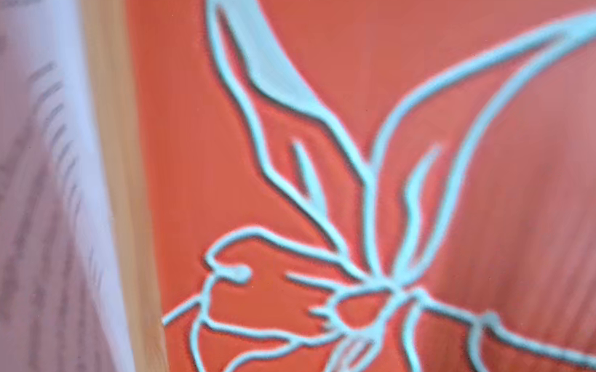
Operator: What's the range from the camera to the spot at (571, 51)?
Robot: 26.8 centimetres
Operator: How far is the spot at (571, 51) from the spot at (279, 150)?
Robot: 13.2 centimetres
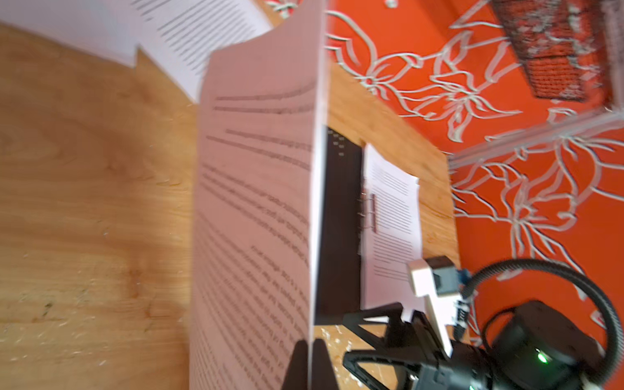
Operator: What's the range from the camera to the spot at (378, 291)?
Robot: 49.5 centimetres
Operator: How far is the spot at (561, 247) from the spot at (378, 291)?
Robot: 53.9 centimetres
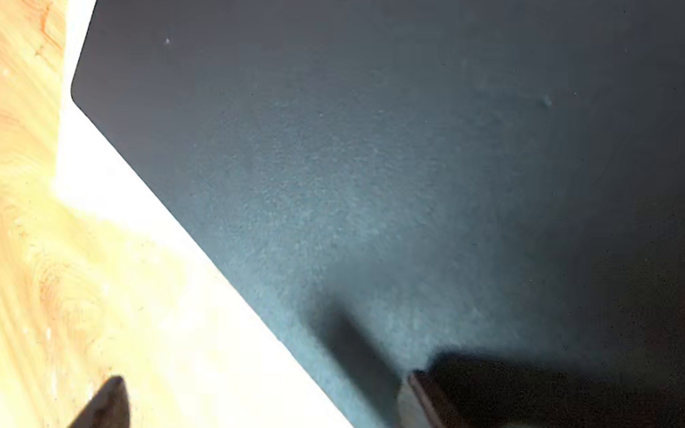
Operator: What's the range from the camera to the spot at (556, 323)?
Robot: 9.3 centimetres
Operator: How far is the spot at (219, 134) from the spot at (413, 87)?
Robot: 5.9 centimetres
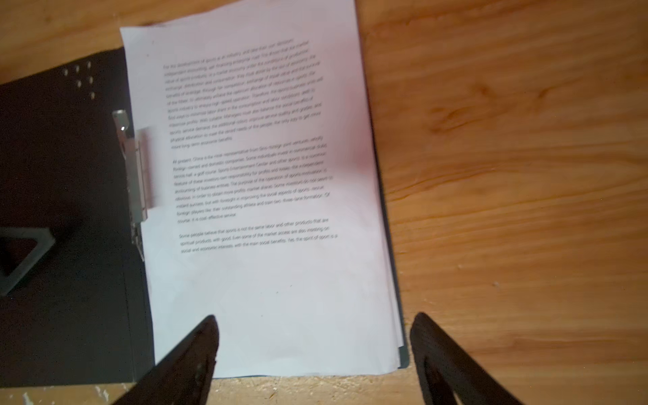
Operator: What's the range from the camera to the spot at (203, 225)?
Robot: 20.7 centimetres
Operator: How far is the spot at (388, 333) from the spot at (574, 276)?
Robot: 13.9 centimetres
